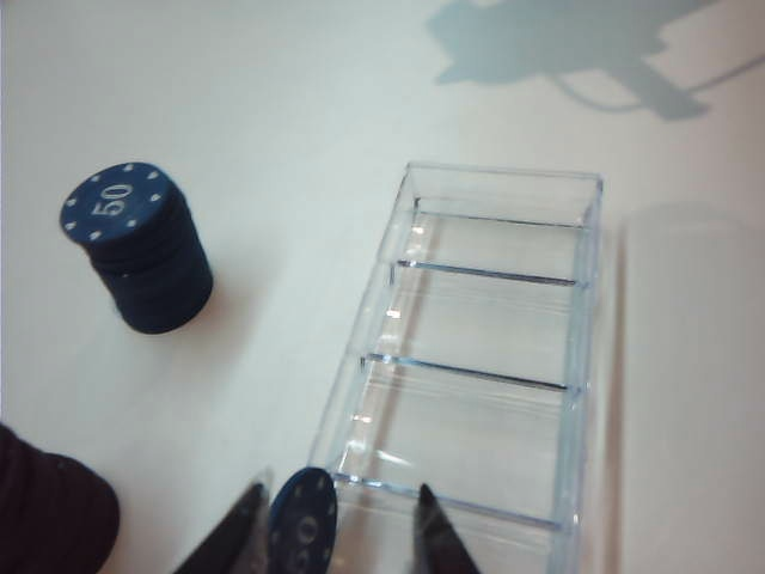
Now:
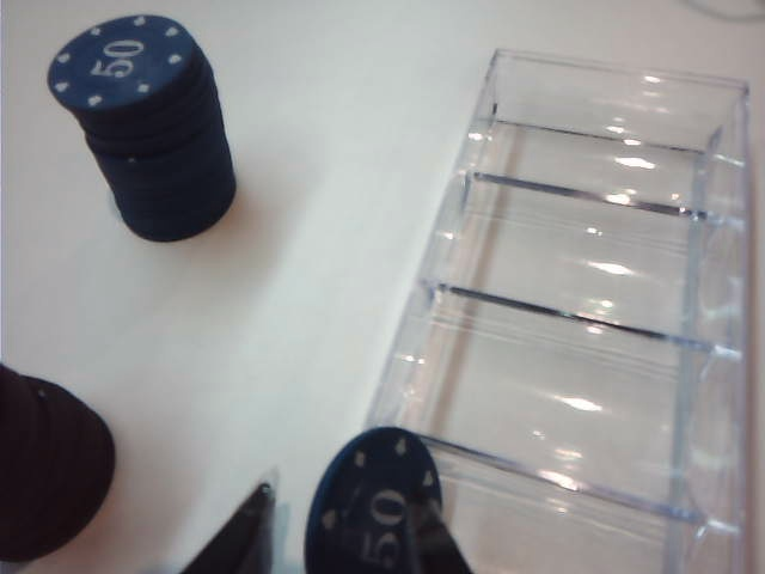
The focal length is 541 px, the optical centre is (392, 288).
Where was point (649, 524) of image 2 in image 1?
[535, 534]
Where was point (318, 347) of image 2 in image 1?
[279, 411]
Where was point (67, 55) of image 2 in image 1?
[74, 200]
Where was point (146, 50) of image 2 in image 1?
[133, 192]
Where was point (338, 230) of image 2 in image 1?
[295, 312]
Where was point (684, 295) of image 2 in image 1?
[566, 348]
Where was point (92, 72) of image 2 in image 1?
[93, 212]
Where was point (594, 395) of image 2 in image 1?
[495, 433]
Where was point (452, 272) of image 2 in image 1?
[386, 340]
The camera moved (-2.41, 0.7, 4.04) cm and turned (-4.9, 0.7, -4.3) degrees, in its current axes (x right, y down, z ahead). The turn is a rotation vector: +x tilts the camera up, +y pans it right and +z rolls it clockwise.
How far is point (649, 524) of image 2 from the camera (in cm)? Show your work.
Same point in image 1: (535, 534)
Lens distortion: small
With the camera's turn undone = (535, 534) rotated by (4.9, -0.7, 4.3) degrees = (507, 489)
Shift in x = 507 - 649 = -142 px
Pixels from centre = 507 - 392 = 115 px
Depth = (focal length * move right - pixels from centre * move ahead) / shift = (541 * (-2.41) - 115 * 4.04) / (-142) = (-1303.81 - 464.6) / (-142) = -1768.41 / (-142) = 12.5 cm
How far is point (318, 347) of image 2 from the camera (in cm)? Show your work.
Same point in image 1: (279, 411)
Lens distortion: small
With the camera's turn undone = (279, 411) rotated by (4.9, -0.7, 4.3) degrees = (267, 355)
Shift in x = 267 - 318 = -51 px
Pixels from centre = 267 - 392 = -125 px
Depth = (focal length * move right - pixels from centre * move ahead) / shift = (541 * (-2.41) - (-125) * 4.04) / (-51) = (-1303.81 - (-505)) / (-51) = -798.81 / (-51) = 15.7 cm
